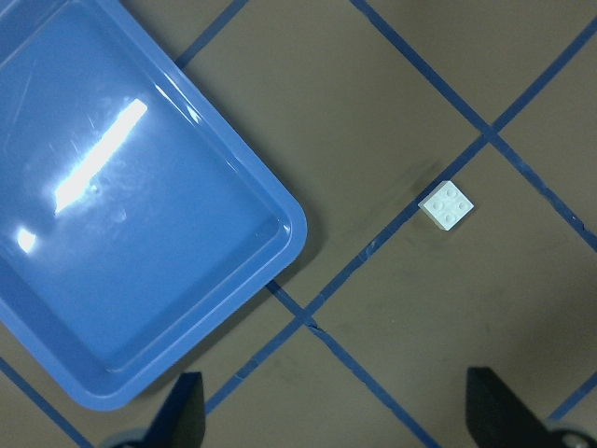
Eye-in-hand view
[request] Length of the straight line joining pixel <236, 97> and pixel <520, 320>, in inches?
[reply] approximately 13.1 in
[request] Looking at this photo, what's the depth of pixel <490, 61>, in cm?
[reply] approximately 38.7 cm
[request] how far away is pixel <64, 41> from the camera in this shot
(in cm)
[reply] approximately 39.3 cm
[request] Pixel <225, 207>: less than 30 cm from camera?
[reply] no
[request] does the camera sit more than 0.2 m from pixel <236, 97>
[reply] yes
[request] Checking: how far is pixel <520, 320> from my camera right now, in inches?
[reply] approximately 15.8 in
